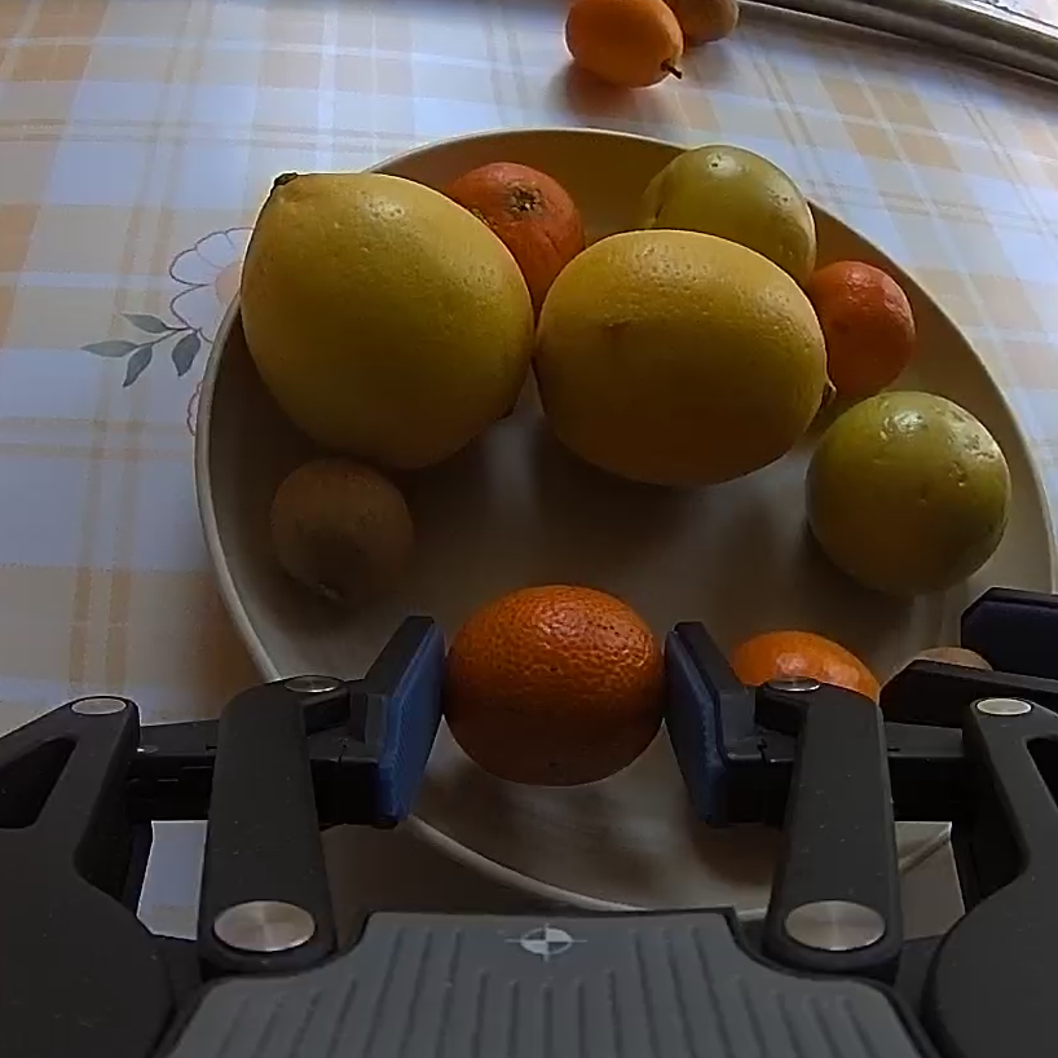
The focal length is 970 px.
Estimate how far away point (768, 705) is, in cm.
10.7
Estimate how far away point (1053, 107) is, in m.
0.41
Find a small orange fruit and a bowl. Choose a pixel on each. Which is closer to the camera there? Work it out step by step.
Small orange fruit: pixel (620, 25), depth ≈ 29.4 cm
Bowl: pixel (512, 510), depth ≈ 20.8 cm
Compare the depths: 20.8 < 29.4
Closer to the camera: bowl
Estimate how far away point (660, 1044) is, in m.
0.05
